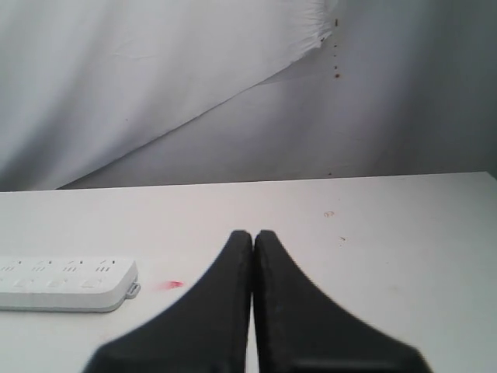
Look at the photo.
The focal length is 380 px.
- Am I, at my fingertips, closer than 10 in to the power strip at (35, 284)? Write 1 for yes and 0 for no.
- 0
